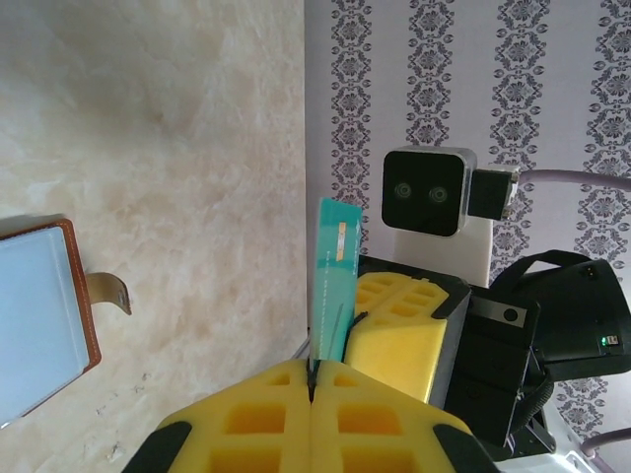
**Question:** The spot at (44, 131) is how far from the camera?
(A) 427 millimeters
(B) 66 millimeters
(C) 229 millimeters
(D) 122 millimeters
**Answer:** C

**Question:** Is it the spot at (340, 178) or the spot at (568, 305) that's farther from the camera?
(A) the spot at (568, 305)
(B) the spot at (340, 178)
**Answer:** B

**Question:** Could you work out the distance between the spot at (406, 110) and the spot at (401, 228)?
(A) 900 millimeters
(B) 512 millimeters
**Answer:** B

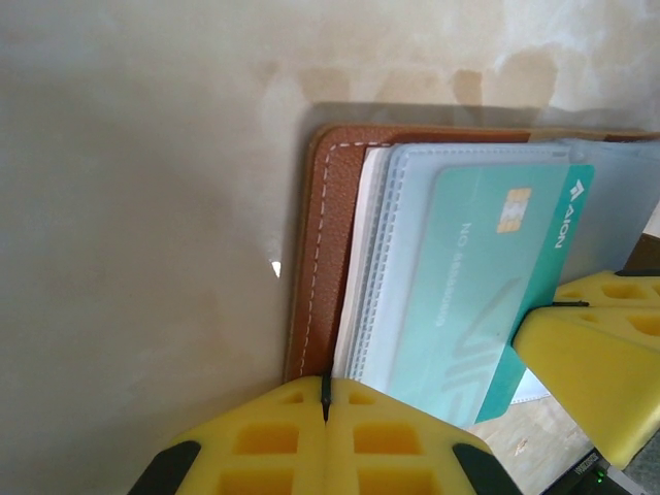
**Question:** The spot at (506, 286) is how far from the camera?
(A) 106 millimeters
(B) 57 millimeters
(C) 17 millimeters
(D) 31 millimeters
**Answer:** A

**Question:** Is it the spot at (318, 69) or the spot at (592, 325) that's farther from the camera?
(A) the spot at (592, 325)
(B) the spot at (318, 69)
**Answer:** A

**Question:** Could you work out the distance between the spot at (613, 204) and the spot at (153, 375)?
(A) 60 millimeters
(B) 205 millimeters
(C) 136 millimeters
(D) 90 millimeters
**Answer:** C

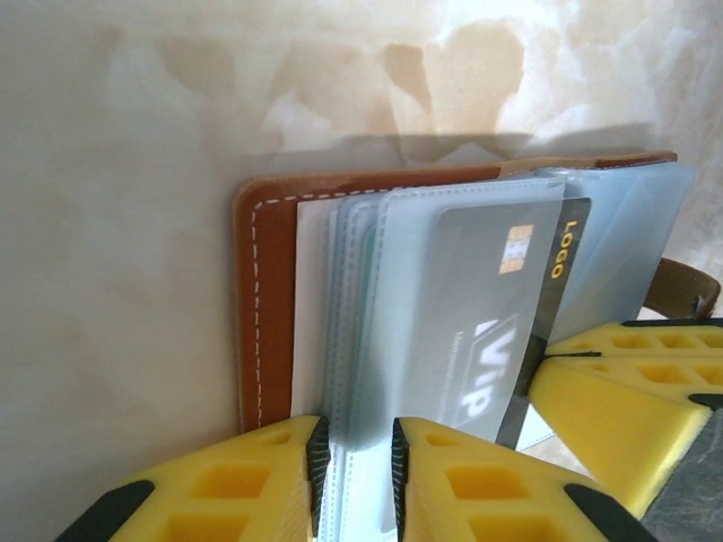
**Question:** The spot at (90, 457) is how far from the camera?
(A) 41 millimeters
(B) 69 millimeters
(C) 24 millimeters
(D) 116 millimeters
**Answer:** B

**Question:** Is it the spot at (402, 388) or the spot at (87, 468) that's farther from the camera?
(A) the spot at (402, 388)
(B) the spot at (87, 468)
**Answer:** A

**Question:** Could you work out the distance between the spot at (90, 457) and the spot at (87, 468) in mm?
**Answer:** 2 millimeters

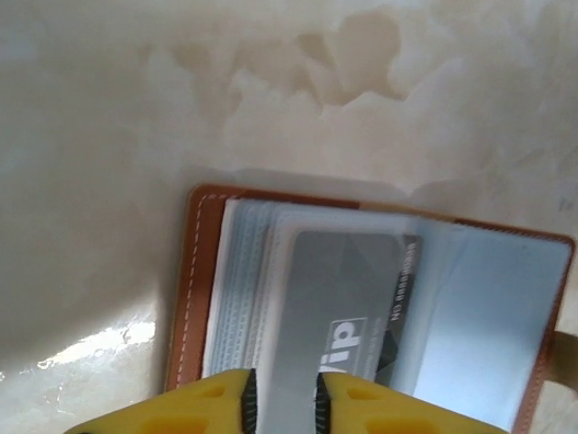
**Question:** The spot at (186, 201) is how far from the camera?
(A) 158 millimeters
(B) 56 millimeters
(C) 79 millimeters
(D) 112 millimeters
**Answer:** D

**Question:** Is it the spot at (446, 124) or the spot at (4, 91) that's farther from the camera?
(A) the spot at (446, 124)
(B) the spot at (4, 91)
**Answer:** A

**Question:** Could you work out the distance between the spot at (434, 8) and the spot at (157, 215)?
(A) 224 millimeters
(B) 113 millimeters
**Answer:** B

